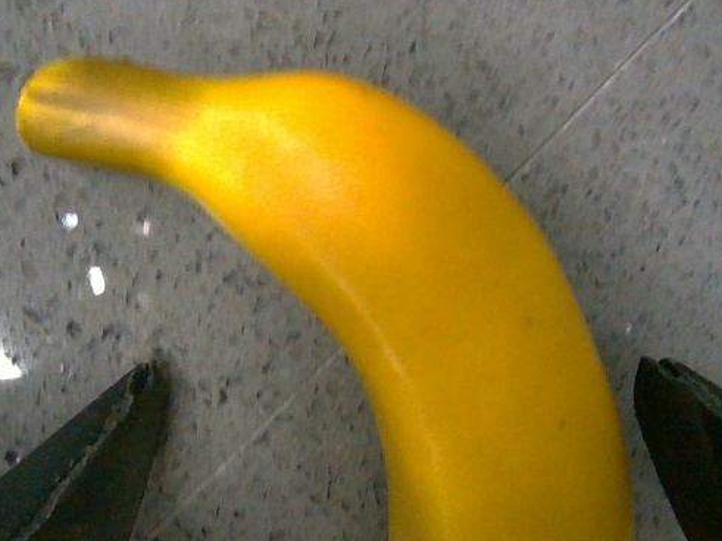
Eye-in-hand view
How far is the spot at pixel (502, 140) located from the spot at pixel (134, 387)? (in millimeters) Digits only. 88
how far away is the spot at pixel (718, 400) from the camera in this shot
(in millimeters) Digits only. 89
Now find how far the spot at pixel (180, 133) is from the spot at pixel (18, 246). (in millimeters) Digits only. 37
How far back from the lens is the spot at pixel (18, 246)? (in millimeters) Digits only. 97
